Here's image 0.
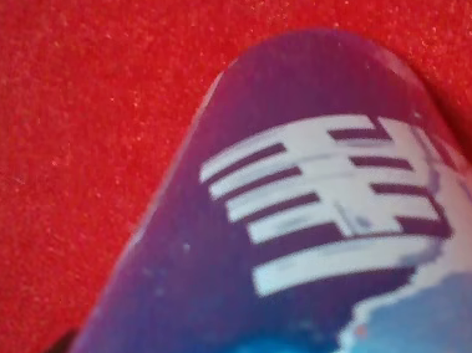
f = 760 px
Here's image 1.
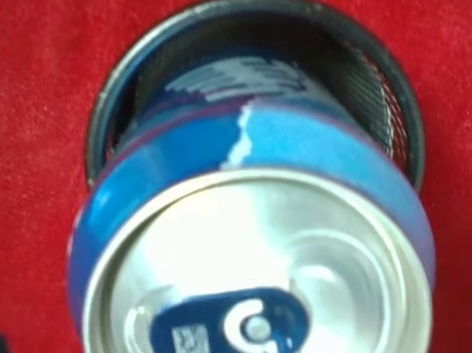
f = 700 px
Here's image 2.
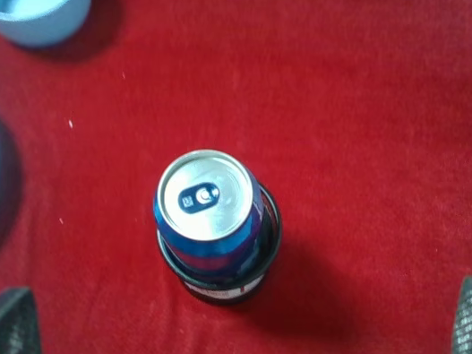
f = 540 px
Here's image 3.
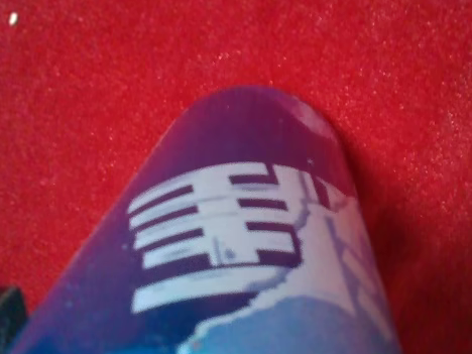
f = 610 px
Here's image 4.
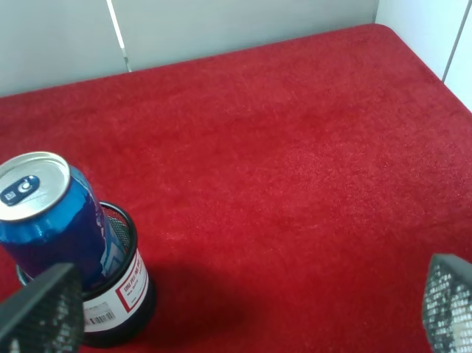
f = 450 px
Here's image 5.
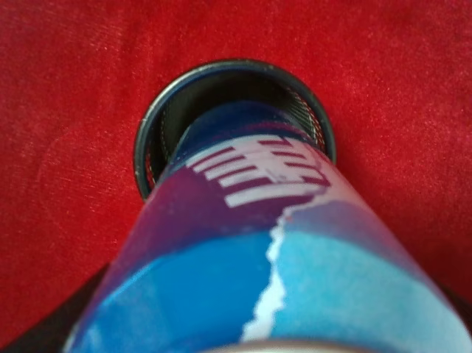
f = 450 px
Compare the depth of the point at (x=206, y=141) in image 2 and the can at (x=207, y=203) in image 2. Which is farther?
point at (x=206, y=141) in image 2

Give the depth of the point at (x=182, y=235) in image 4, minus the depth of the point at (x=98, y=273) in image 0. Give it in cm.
22.1

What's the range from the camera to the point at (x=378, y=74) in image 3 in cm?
20.0

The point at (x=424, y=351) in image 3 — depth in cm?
23.7

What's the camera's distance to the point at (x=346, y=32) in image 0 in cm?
19.2

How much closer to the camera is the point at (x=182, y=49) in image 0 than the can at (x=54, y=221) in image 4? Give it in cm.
6.6

